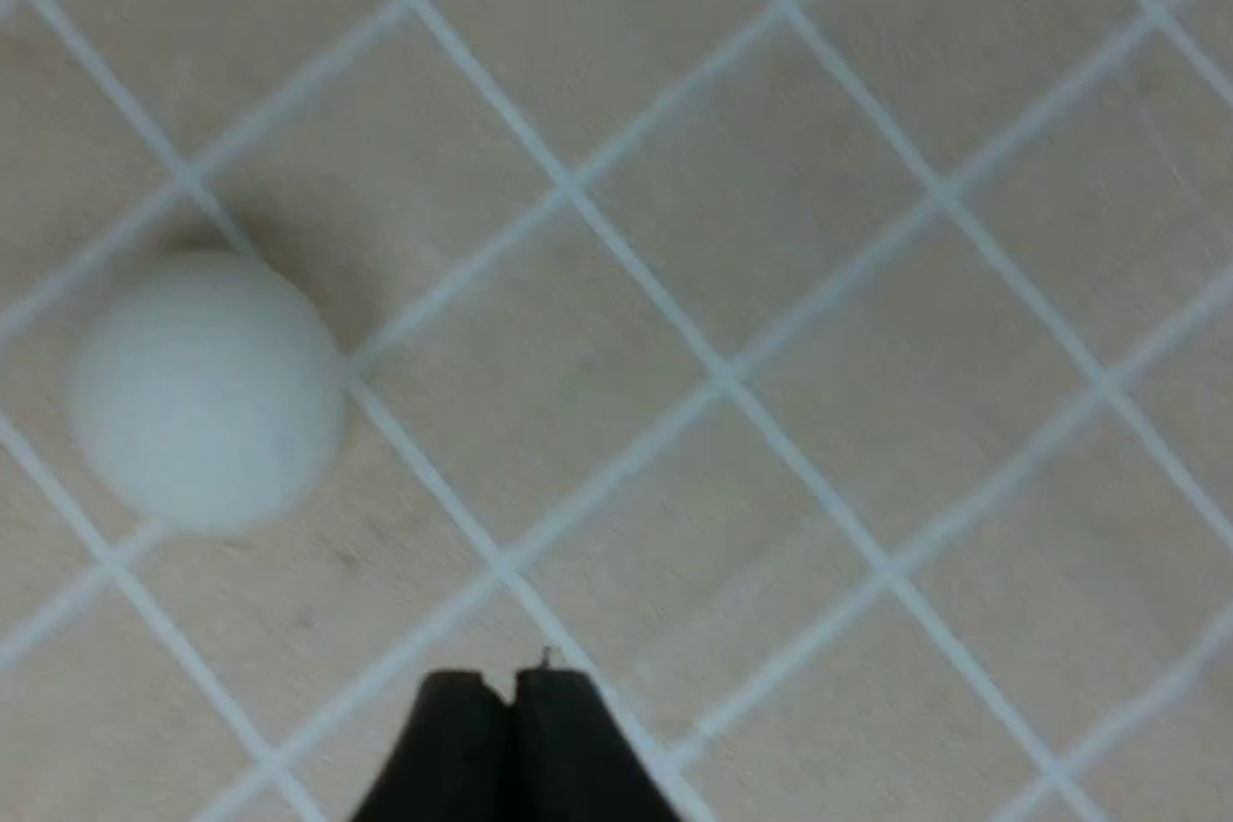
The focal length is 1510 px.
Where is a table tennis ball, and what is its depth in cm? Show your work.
Location: (208, 393)
Opposite edges: (109, 297), (311, 494)
Size in the image = √((311 − 109)² + (494 − 297)²) = 282 px
Actual size ≈ 3.9 cm
Distance = focal length × actual size ÷ size in the image = 1510 × 3.9 ÷ 282 = 20.9 cm
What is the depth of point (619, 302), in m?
0.24
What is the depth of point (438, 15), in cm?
24.7
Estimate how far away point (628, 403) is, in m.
0.24
